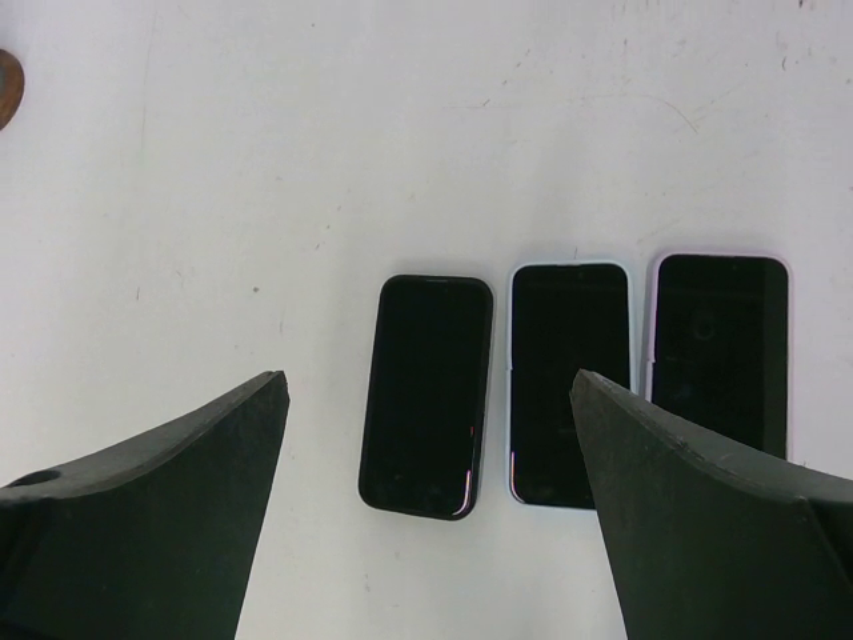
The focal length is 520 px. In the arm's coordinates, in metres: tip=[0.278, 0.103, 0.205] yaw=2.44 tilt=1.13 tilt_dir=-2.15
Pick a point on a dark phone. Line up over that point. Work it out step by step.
Dark phone: at (721, 316)
Spot straight below the gripper: (505, 415)
Error right in the image ≈ 0.127 m
Error up in the image ≈ 0.053 m
Image right, in the arm's axes = (cos(yaw), sin(yaw)) = (cos(2.44), sin(2.44)) = (-0.764, 0.645)
Image up, in the arm's axes = (-sin(yaw), cos(yaw)) = (-0.645, -0.764)
Move = error right * image right + error up * image up = 0.127 * (-0.764, 0.645) + 0.053 * (-0.645, -0.764) = (-0.131, 0.041) m
New position = tip + move = (0.278, 0.103) + (-0.131, 0.041) = (0.147, 0.144) m
Distance to move = sqrt((-0.131)^2 + 0.041^2) = 0.137 m
Lined up already (within 0.02 m)? 0.137 >= 0.02, so no
